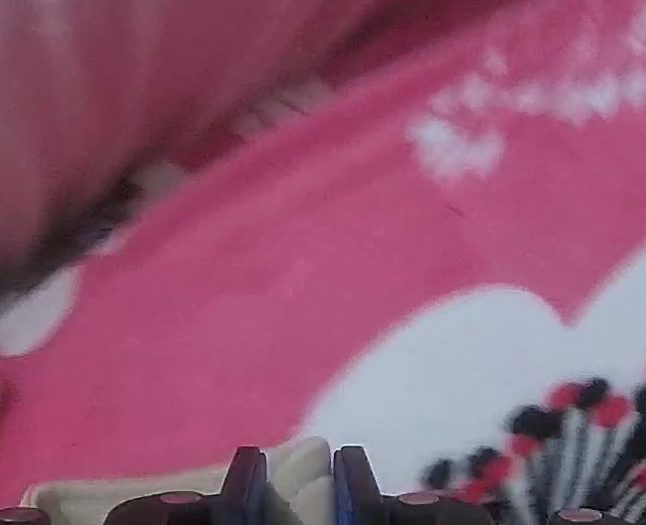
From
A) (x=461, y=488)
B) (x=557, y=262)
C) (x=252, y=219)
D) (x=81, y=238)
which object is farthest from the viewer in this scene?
(x=81, y=238)

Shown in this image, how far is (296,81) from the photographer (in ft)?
1.375

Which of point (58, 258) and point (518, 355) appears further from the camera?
point (58, 258)

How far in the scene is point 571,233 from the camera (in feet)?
0.814

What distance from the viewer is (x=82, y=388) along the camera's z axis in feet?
1.198

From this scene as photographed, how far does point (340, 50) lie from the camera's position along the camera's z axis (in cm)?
40.6

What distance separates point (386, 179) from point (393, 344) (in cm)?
9.2

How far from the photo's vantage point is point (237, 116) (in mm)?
439

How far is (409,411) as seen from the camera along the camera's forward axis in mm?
238

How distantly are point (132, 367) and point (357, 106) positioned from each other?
0.562ft

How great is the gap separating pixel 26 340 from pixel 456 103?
0.297m

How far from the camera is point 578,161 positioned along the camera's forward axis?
0.268m

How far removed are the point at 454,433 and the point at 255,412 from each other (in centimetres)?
8.8

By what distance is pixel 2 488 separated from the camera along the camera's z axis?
0.349 metres

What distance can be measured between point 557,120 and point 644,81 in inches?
1.60

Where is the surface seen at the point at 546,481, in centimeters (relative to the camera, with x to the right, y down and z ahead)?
(6.2, 6.0, 19.3)

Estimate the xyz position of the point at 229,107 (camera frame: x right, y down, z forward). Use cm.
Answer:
(-5.5, -9.2, 43.4)

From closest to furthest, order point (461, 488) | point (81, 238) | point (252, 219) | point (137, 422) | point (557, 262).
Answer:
1. point (461, 488)
2. point (557, 262)
3. point (137, 422)
4. point (252, 219)
5. point (81, 238)

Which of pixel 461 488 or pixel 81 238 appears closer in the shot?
pixel 461 488

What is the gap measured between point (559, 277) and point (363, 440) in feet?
0.277

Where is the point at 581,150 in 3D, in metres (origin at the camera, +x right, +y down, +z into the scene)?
(0.099, -0.043, 0.272)

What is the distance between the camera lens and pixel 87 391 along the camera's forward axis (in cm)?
36.2

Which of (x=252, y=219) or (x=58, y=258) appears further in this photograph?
(x=58, y=258)
